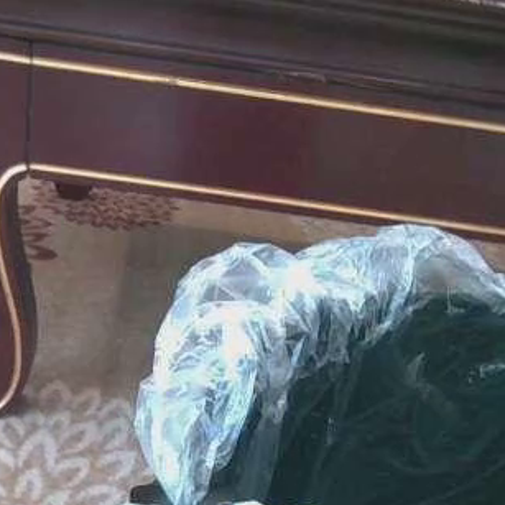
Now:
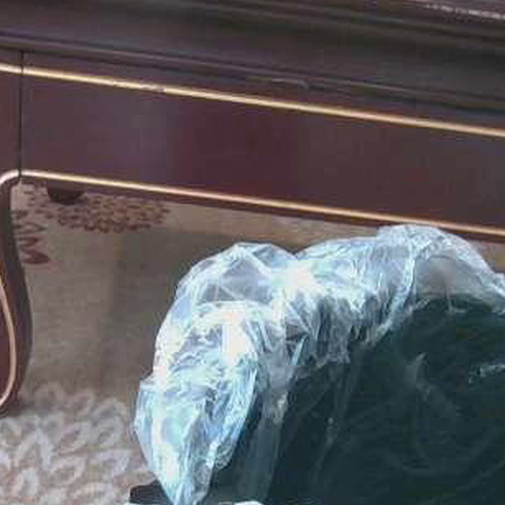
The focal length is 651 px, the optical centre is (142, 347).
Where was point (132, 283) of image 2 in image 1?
[140, 281]
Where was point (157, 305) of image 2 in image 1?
[162, 304]
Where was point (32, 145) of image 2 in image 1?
[39, 138]
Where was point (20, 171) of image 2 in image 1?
[28, 165]
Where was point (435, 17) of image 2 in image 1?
[461, 9]
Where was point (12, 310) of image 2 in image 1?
[17, 306]
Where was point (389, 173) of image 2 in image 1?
[408, 172]
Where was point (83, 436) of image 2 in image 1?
[88, 437]
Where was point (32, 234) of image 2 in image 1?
[39, 229]
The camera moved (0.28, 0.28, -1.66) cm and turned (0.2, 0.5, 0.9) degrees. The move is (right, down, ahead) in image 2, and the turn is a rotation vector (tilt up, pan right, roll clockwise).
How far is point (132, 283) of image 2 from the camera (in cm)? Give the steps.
In image 1: (140, 281)
Lens distortion: small
With the camera's turn undone = (140, 281) rotated by (-0.2, -0.5, -0.9) degrees = (133, 283)
Disparity in x = 133 − 132 = 1 px, too small to triangulate
Depth by eye ≈ 109.6 cm
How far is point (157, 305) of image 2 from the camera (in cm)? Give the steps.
In image 1: (162, 304)
Lens distortion: small
With the camera's turn undone = (162, 304) rotated by (-0.2, -0.5, -0.9) degrees = (156, 306)
Disparity in x = 156 − 157 = -1 px, too small to triangulate
Depth by eye ≈ 104.8 cm
